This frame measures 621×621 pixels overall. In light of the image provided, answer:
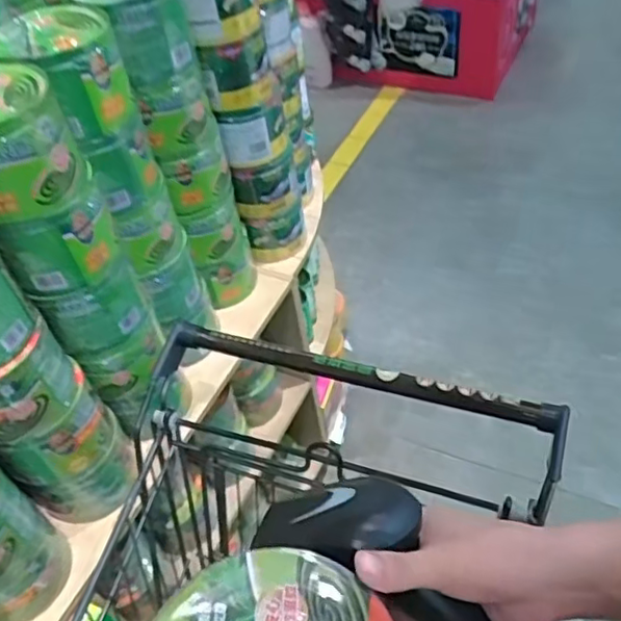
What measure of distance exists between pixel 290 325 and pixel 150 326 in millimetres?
441

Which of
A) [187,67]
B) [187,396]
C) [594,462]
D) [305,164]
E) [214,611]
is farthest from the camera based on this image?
[594,462]

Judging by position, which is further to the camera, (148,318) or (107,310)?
(148,318)

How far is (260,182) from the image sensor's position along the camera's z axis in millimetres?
1137

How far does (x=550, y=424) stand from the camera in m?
0.698

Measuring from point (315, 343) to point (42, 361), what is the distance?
889 millimetres

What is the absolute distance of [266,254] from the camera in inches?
49.06

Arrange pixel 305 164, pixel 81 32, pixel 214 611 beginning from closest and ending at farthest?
pixel 214 611, pixel 81 32, pixel 305 164

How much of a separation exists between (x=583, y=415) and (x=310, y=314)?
0.877 metres

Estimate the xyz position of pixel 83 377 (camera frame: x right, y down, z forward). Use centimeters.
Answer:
(-28.3, 8.5, 82.5)

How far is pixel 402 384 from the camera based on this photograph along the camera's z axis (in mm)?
752

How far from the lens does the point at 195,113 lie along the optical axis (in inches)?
36.42

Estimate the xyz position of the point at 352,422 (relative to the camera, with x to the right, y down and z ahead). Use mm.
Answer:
(121, 323, 1819)

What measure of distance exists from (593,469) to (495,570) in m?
1.565

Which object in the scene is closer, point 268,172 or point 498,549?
point 498,549

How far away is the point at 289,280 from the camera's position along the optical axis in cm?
125.6

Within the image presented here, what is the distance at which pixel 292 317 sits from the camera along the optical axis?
1.307m

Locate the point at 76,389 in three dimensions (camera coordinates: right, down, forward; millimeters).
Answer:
(-284, 98, 802)

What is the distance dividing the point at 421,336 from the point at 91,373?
4.514 ft

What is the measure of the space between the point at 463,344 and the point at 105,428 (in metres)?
1.420

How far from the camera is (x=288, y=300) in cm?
127.5

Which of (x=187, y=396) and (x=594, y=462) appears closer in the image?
(x=187, y=396)

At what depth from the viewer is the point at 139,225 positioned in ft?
2.884
